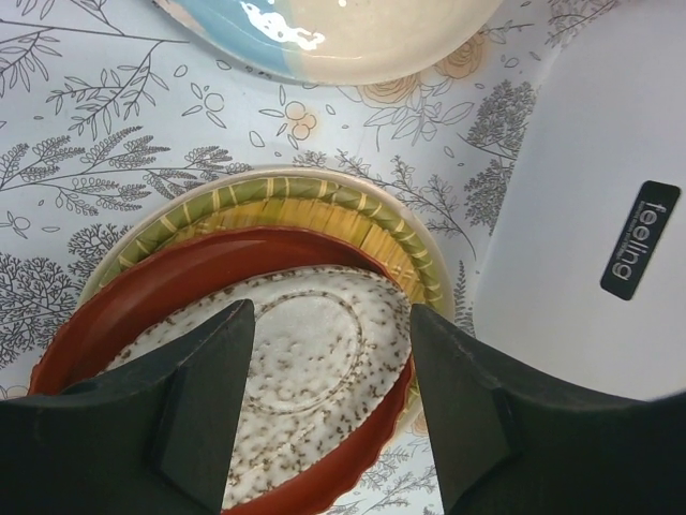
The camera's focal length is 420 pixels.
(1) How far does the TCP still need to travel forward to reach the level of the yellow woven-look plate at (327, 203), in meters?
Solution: Roughly 0.058m.
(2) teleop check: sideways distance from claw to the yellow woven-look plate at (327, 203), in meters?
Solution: Left by 0.002m.
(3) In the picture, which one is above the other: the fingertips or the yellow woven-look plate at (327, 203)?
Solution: The yellow woven-look plate at (327, 203).
